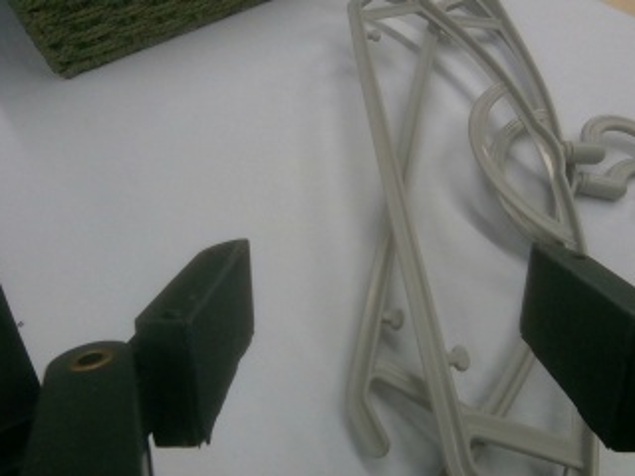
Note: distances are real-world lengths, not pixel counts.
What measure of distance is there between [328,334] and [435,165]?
12.8 centimetres

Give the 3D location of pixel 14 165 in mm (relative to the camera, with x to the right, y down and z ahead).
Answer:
(-191, -46, 287)

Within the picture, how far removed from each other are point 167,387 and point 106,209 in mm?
220

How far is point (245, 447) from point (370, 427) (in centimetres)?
5.3

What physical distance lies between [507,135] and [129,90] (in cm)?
26.7

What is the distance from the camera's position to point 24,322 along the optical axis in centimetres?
22.4

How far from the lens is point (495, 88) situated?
0.28 metres

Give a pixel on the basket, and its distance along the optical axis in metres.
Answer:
(118, 24), 0.327 metres

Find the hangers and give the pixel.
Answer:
(405, 229)

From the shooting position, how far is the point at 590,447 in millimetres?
169

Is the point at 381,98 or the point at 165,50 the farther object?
the point at 165,50

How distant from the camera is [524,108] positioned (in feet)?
0.92

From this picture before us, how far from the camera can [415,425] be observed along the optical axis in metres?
0.18

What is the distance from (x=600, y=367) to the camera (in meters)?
0.07

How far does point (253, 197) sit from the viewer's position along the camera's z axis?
0.26 m

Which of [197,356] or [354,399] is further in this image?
[354,399]

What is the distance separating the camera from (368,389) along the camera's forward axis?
0.630 feet

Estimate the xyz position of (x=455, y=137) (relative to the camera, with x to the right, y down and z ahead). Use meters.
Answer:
(0.091, -0.066, 0.279)
